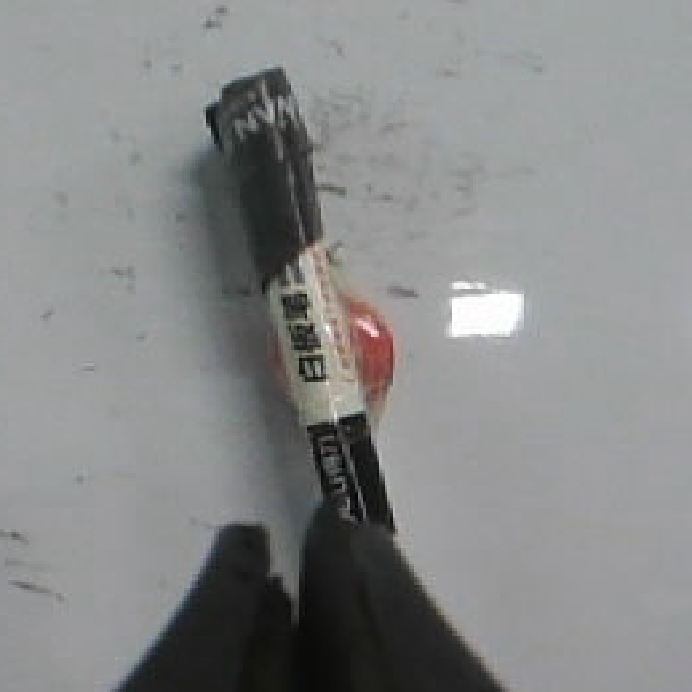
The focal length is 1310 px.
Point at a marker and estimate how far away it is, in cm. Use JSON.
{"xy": [257, 126], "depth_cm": 28.8}
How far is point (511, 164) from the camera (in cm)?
31.4
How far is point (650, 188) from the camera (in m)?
0.314
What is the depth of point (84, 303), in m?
0.315
